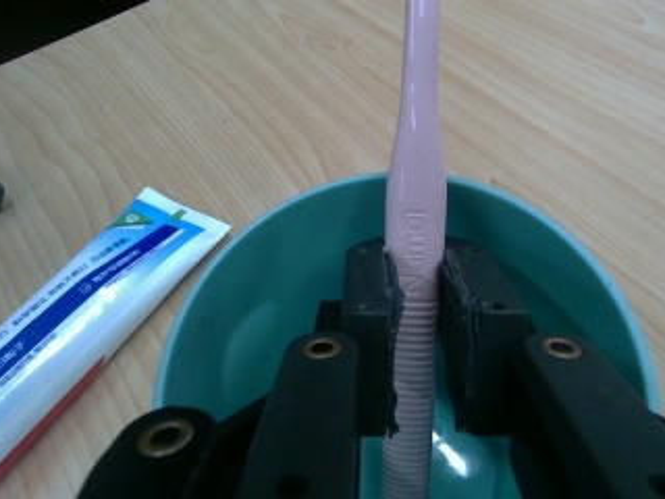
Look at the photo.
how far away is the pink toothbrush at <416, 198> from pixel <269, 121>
205 mm
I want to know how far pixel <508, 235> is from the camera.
89 mm
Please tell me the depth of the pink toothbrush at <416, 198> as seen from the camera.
88 mm
